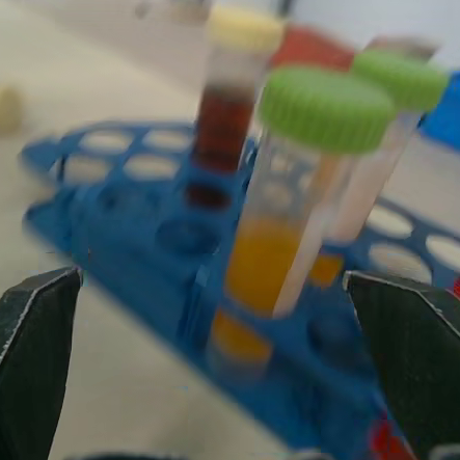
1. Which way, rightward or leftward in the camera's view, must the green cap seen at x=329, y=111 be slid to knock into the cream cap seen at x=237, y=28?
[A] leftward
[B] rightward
[A]
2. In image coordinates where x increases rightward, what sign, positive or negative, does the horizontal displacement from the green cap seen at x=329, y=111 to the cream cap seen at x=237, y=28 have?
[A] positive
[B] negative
[B]
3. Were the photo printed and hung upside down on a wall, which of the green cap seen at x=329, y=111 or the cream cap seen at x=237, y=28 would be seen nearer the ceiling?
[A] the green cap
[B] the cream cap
[A]
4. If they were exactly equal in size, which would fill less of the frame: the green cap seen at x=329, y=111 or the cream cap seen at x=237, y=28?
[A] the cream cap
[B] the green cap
[A]
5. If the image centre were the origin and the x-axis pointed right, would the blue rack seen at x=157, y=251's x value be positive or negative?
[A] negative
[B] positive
[A]
